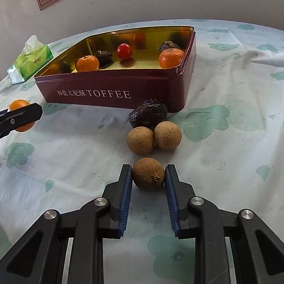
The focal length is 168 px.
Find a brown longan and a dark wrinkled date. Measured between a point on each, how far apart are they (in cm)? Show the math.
Brown longan: at (148, 173), depth ≈ 10.9 cm
Dark wrinkled date: at (148, 113), depth ≈ 14.6 cm
Gap across the image ≈ 4.3 cm
Depth gap = 14.6 − 10.9 = 3.7 cm
Distance = √(gap across the image² + depth gap²) = √(4.3² + 3.7²) = 5.7 cm
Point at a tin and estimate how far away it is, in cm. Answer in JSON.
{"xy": [119, 94], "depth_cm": 18.2}
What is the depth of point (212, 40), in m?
0.320
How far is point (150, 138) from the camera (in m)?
0.138
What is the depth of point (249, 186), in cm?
10.5
